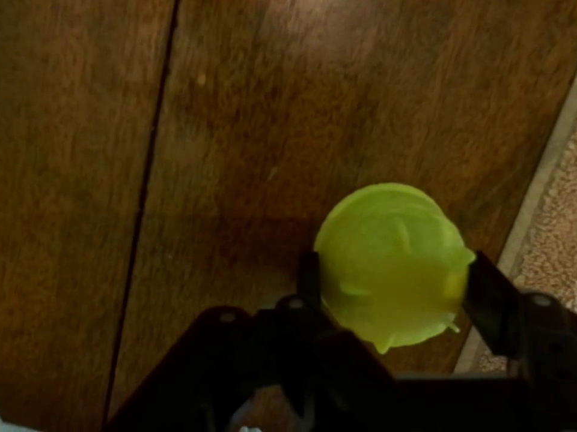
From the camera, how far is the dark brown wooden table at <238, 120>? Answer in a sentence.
In camera coordinates, the dark brown wooden table at <238, 120> has a depth of 15.9 cm.

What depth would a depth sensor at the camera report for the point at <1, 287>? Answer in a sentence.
Along the camera's viewing axis, the point at <1, 287> is 16.9 cm out.

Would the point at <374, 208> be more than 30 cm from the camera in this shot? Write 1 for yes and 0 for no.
0

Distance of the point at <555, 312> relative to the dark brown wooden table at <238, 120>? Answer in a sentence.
The real-world distance between the dark brown wooden table at <238, 120> and the point at <555, 312> is approximately 11.6 cm.

